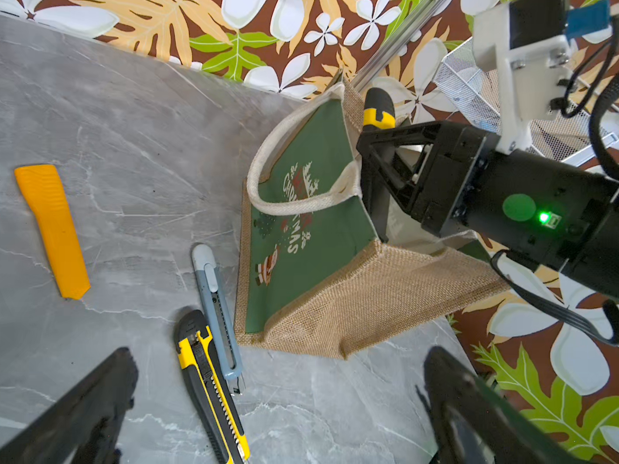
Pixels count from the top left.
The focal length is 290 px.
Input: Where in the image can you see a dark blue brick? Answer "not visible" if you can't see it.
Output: not visible
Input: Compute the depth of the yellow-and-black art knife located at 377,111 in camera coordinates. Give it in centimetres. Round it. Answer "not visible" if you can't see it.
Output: It's 26 cm away.
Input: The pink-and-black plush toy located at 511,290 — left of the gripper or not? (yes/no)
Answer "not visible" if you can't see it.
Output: not visible
